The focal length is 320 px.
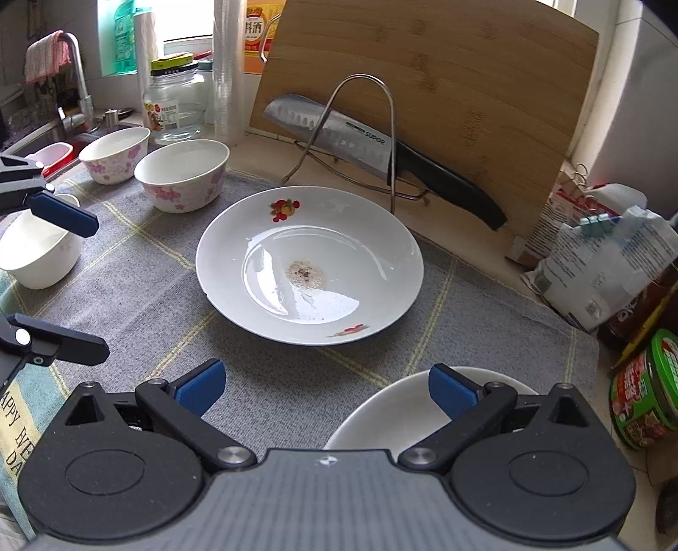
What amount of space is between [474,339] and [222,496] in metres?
0.238

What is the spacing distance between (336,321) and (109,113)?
620 mm

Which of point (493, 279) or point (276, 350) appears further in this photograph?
point (493, 279)

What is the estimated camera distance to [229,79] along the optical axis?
359 mm

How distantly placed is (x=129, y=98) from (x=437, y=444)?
2.900 ft

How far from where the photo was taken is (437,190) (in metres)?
0.276

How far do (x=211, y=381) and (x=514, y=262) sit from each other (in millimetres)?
337

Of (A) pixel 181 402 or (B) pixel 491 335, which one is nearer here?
(A) pixel 181 402

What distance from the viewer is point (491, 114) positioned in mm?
240

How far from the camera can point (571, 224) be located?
26.8cm

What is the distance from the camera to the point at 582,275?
0.240 metres

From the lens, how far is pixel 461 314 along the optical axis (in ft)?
0.844

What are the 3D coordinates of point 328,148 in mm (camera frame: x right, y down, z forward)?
(-5, -153, 323)

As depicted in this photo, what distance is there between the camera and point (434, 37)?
9.06 inches

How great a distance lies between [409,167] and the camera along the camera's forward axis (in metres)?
0.281

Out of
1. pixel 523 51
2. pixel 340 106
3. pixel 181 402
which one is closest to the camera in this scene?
pixel 181 402

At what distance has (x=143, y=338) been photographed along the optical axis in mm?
205

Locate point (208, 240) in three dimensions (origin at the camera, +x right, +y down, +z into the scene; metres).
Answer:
(-0.101, -0.039, 0.240)

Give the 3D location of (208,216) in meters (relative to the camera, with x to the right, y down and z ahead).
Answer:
(-0.128, -0.074, 0.304)

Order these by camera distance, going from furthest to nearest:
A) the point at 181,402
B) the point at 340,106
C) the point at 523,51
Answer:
the point at 340,106 → the point at 523,51 → the point at 181,402

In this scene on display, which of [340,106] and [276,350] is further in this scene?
[340,106]

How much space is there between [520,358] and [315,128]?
1.001ft

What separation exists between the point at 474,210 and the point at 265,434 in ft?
0.818
